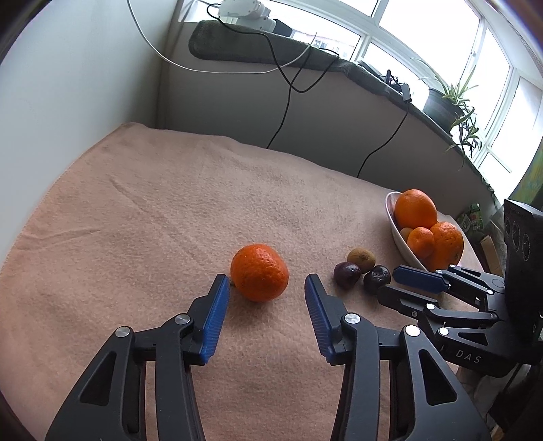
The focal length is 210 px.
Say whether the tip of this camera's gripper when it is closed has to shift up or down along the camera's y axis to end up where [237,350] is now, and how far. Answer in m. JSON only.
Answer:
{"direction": "down", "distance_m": 0.043}

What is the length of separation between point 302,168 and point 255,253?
0.644 ft

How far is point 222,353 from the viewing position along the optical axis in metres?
0.108

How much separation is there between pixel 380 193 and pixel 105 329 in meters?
0.416

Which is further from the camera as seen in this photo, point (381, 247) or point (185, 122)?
point (185, 122)

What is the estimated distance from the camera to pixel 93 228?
130 millimetres

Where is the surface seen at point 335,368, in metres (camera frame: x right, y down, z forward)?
(0.048, 0.101, 0.117)

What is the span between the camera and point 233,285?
145 mm

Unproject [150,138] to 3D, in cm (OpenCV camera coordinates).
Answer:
(-16.2, -12.0, 23.7)

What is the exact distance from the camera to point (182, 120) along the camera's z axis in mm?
385

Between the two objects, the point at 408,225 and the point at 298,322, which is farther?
the point at 408,225

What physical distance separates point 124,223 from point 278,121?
14.12 inches

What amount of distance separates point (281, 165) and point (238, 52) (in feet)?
0.836

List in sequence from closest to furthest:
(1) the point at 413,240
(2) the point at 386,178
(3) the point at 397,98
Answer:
(1) the point at 413,240 < (3) the point at 397,98 < (2) the point at 386,178

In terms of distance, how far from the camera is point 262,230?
0.630 ft

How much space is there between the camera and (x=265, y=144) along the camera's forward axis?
430mm

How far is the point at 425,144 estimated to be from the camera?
431 mm

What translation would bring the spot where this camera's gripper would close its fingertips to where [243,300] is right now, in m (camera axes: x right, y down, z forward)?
(-0.017, 0.018, 0.009)

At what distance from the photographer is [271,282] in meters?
0.129

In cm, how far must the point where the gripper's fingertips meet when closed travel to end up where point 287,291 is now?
3.5

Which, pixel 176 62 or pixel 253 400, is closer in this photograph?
pixel 253 400

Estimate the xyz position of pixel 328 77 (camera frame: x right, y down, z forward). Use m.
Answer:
(0.121, -0.297, 0.327)

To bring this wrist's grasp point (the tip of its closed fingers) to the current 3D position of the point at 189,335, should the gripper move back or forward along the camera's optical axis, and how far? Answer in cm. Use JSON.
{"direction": "back", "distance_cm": 5.7}

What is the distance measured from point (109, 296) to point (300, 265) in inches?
6.03

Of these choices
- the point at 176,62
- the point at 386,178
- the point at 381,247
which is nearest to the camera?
the point at 381,247

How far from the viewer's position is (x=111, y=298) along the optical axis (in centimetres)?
10.4

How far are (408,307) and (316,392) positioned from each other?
8.9cm
